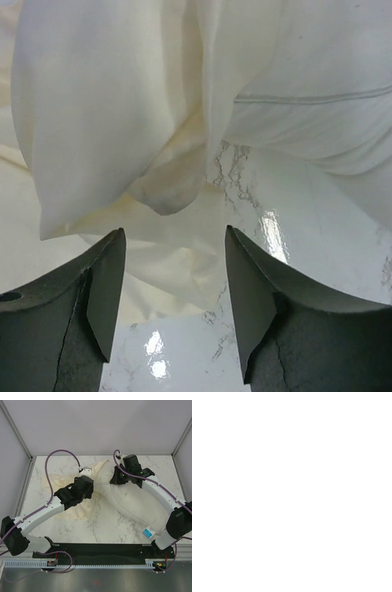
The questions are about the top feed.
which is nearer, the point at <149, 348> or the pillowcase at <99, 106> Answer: The pillowcase at <99, 106>
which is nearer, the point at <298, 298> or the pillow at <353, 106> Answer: The point at <298, 298>
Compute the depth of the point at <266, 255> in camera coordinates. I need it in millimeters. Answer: About 113 mm
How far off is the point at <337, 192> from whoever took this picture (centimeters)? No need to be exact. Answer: About 34 cm
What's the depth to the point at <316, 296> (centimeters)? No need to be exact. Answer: About 8 cm
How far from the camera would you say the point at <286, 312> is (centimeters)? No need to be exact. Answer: About 7 cm
